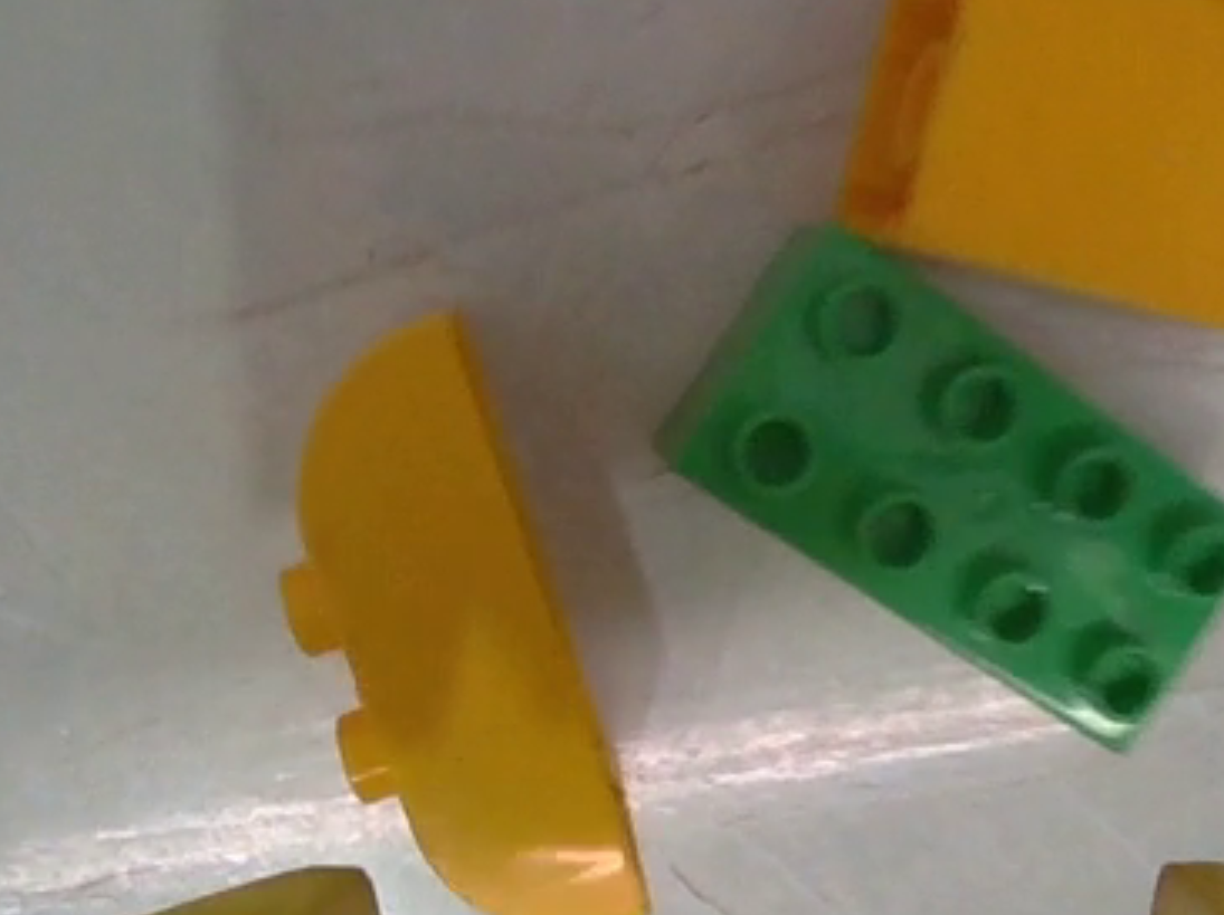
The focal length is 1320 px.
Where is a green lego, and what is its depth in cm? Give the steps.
Position in the image: (863, 420)
Edges: (885, 601), (1040, 370)
Span in the image = sqrt((1040 - 885)^2 + (601 - 370)^2) = 278 px
Real span: about 3.0 cm
Depth = focal length * real span / span in the image = 1320 * 3.0 / 278 = 14.2 cm
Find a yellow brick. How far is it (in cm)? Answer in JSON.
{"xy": [1088, 125], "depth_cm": 12.8}
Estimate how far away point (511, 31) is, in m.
0.147
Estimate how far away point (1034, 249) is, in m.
0.129
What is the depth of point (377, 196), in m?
0.147
